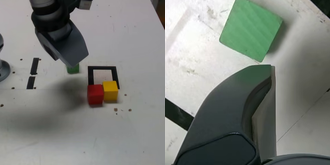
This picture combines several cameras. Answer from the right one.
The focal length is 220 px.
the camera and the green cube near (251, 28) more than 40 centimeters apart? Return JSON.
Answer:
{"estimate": false}
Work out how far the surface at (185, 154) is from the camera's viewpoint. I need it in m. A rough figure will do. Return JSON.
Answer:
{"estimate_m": 0.07}
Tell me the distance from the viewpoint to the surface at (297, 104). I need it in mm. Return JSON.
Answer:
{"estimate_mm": 235}
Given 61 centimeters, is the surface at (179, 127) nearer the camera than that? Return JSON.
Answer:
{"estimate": true}
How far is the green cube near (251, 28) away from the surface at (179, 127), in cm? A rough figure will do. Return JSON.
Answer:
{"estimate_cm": 14}
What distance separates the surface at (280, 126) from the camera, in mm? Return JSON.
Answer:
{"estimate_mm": 244}
